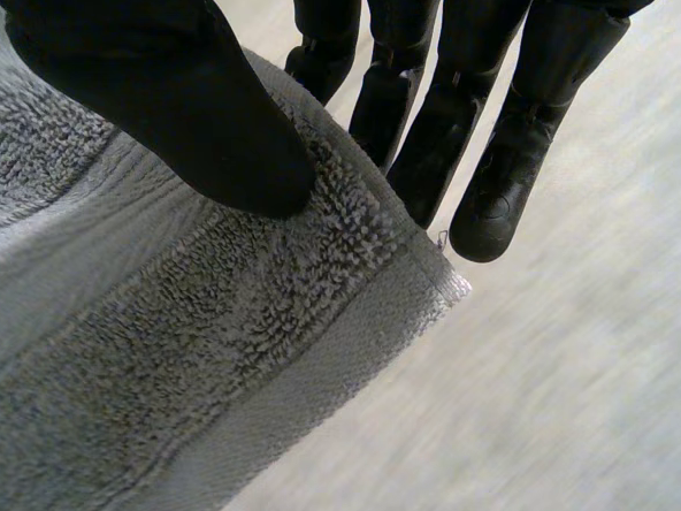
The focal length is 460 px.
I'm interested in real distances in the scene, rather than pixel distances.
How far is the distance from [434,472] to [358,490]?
0.089 metres

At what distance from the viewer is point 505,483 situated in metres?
0.512

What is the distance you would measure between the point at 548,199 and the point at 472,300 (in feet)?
0.548

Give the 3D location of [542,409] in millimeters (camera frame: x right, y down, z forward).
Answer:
(235, 179, 528)

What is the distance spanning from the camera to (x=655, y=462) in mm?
511

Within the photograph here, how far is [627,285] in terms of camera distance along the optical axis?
55.2 cm

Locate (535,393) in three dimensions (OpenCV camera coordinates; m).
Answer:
(0.228, 0.161, 0.532)

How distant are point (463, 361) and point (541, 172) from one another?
0.267 meters

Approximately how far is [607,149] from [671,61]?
0.155m

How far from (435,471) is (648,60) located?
23.86 inches

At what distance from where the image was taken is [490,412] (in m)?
0.529

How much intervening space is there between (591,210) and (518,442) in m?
0.301

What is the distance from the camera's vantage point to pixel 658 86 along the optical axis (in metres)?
0.602

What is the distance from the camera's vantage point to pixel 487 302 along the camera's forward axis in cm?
55.6

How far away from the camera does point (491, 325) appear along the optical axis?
21.66 inches

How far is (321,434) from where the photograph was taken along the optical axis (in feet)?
1.741

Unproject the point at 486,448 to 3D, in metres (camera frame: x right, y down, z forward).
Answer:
(0.167, 0.221, 0.521)

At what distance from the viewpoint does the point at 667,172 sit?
0.579m
